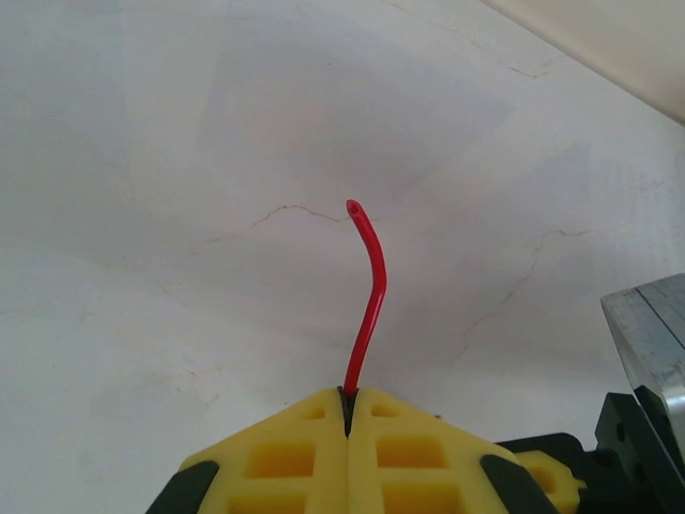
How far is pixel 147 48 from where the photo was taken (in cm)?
25.6

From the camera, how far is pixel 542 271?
349 mm

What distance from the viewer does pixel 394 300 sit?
0.921 ft

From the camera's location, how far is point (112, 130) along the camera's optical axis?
23.4 centimetres

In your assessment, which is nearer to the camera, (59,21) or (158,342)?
(158,342)

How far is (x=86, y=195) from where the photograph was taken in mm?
219

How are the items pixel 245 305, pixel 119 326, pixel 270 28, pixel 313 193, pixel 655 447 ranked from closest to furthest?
1. pixel 655 447
2. pixel 119 326
3. pixel 245 305
4. pixel 313 193
5. pixel 270 28

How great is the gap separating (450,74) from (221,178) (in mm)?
234

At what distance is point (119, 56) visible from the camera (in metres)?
0.248

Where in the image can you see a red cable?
[378,287]

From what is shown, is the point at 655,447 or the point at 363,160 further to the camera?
the point at 363,160

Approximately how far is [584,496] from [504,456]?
0.095 metres

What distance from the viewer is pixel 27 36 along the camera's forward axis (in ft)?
0.751

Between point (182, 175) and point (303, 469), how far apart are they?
0.210 metres

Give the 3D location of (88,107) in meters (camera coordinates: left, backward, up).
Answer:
(0.142, -0.232, 0.083)

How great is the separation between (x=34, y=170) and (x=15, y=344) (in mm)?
87

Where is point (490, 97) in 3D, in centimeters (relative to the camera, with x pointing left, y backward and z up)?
(-13.6, -38.5, 14.6)

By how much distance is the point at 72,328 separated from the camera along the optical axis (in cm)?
20.0
